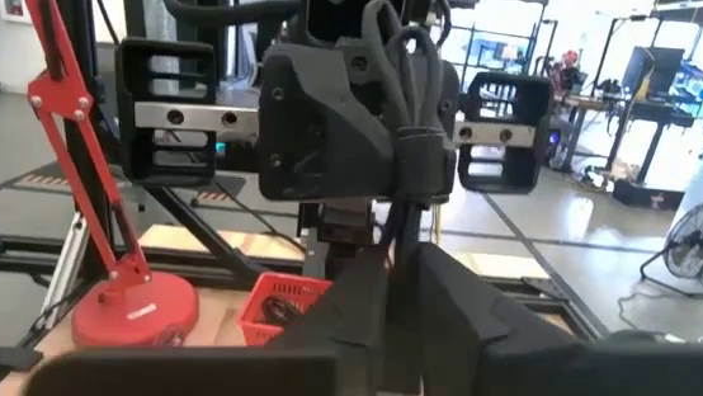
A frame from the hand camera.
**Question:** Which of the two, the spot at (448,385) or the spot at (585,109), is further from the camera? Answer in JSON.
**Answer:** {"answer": "spot at (585,109)"}

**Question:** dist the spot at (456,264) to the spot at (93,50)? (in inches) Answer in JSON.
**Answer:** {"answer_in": 21.0}

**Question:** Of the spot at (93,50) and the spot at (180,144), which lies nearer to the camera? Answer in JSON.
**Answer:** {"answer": "spot at (180,144)"}

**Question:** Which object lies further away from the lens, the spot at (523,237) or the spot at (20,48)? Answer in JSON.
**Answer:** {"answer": "spot at (20,48)"}

